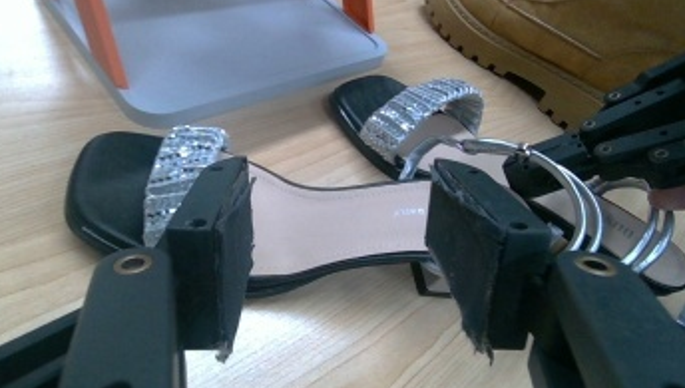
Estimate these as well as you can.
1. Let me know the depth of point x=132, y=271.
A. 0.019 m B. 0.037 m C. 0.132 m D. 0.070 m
D
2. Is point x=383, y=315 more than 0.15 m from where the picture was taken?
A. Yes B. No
A
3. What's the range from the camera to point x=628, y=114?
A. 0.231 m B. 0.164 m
A
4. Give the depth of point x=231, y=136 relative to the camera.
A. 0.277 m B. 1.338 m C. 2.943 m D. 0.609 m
A
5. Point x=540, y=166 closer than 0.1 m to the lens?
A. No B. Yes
A
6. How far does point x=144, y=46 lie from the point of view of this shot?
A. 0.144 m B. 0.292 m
B
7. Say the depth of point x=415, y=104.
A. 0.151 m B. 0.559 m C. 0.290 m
C
